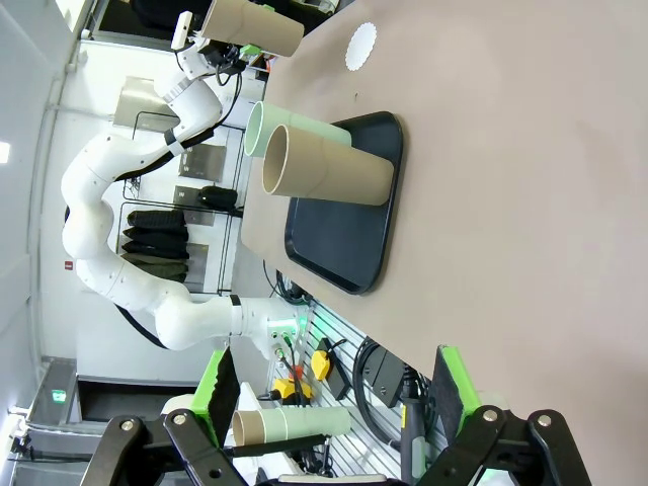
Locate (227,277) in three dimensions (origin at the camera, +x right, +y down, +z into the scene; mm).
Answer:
(-1219, 304, 4412)

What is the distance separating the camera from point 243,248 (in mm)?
4196

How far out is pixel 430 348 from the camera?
0.390 meters

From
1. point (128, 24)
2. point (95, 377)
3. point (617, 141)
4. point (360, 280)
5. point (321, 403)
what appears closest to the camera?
point (617, 141)

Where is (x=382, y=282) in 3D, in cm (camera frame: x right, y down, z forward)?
(7.4, 3.9, 48.1)

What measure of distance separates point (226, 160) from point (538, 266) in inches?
165.24

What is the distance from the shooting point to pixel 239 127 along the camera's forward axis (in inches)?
153.73

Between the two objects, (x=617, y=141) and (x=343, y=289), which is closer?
(x=617, y=141)

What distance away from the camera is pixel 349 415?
2.504ft

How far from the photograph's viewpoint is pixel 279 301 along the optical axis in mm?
1023

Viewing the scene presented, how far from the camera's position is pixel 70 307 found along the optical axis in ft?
11.838

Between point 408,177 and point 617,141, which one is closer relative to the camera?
point 617,141

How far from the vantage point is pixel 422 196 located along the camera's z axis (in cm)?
42.6

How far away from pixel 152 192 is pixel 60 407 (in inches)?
104.95

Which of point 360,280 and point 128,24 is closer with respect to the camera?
point 360,280

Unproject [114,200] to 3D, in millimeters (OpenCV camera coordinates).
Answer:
(-2363, -585, 3614)

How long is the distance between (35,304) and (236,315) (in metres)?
3.997

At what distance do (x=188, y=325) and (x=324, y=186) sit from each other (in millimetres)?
632

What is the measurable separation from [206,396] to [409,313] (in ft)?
1.145

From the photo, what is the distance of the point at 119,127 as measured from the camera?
137.86 inches

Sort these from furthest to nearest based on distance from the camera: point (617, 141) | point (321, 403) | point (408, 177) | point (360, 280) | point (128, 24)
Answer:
point (128, 24), point (321, 403), point (360, 280), point (408, 177), point (617, 141)

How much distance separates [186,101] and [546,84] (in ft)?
2.245

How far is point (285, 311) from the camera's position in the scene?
1.000m
